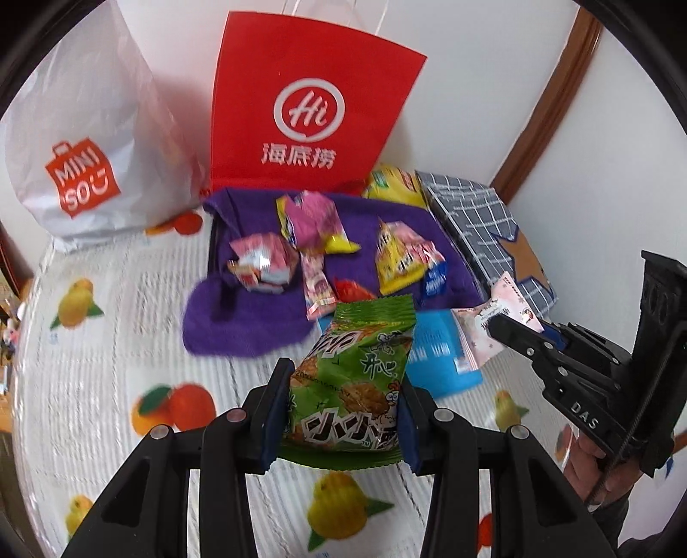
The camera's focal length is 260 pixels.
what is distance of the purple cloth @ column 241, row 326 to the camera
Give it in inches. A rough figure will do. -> 8 inches
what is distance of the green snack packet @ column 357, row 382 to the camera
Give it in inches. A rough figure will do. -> 4 inches
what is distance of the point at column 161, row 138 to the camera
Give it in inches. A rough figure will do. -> 8 inches
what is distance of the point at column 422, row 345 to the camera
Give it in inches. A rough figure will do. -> 9 inches
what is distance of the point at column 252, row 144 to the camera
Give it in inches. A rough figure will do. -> 11 inches
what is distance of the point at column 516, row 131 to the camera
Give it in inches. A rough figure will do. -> 18 inches
